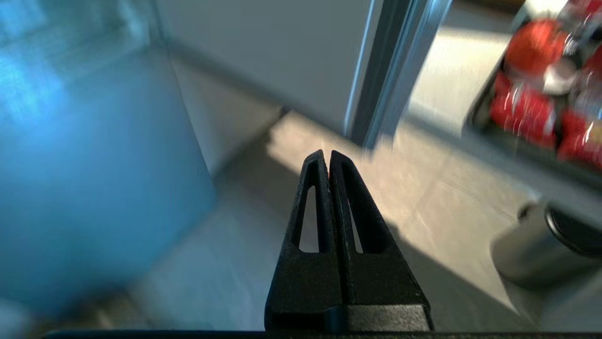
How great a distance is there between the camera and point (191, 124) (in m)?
0.915

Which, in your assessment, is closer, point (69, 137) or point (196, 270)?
point (69, 137)

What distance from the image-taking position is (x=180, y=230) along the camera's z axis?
1159 millimetres

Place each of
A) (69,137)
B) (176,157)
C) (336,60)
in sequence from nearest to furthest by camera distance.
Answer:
(336,60)
(69,137)
(176,157)

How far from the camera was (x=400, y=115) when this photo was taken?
1.365 feet

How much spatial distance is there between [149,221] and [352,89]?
2.838 feet

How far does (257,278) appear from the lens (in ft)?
3.767

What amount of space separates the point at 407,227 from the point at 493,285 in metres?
0.384

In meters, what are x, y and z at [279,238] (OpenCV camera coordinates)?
(-0.090, 0.282, 1.238)

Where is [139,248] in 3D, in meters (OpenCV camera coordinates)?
(-0.541, 0.263, 1.008)

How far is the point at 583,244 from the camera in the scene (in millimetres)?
1020

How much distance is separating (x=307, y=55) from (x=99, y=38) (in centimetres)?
47.9

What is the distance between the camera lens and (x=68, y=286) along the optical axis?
32.86 inches

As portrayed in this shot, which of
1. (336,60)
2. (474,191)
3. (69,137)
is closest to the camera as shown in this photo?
(336,60)

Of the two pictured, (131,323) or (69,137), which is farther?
(131,323)

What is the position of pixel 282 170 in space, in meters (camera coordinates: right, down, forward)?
(-0.088, 0.006, 1.425)

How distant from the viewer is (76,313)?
92.9 cm

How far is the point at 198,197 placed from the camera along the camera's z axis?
114.2 centimetres

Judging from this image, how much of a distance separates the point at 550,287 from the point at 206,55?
1.449 meters

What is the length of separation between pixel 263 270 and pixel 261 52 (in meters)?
0.937

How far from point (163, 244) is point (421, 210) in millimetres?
1074

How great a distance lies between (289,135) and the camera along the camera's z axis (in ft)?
5.064

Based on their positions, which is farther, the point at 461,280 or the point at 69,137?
the point at 461,280
